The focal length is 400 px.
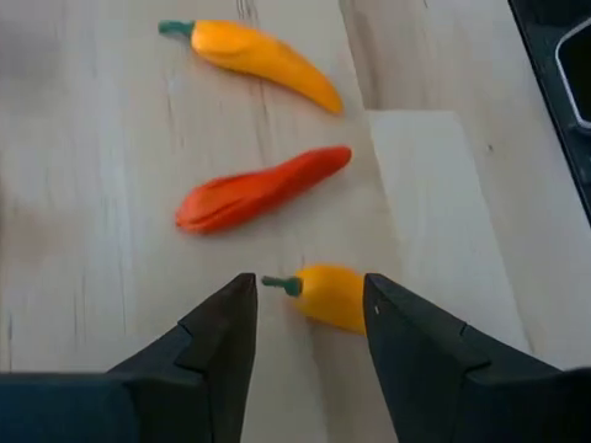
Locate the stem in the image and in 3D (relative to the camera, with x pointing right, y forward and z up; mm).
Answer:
(294,287), at (0, 120, -20)

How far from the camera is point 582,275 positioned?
0.536ft

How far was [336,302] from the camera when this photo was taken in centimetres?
12.0

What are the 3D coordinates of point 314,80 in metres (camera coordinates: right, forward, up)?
(0.007, 0.140, 0.049)

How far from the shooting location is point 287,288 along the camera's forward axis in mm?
121

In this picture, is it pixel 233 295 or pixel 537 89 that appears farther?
pixel 537 89

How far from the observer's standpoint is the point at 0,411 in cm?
3.4

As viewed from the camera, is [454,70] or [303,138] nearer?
[303,138]

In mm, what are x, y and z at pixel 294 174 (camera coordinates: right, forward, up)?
(0, 125, 15)

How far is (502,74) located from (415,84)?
49 millimetres

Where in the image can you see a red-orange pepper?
(261, 190)

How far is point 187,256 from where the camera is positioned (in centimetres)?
11.8

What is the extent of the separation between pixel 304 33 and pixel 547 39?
12.2 cm

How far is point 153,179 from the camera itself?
0.12 metres

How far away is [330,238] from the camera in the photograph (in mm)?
134

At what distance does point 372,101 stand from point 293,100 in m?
0.03

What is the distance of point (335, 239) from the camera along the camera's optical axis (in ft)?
0.44

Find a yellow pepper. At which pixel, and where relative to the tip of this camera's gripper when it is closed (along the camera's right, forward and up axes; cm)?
[328, 295], offset (0.4, 0.9, -0.2)

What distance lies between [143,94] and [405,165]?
0.316ft

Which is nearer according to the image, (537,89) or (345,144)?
(345,144)
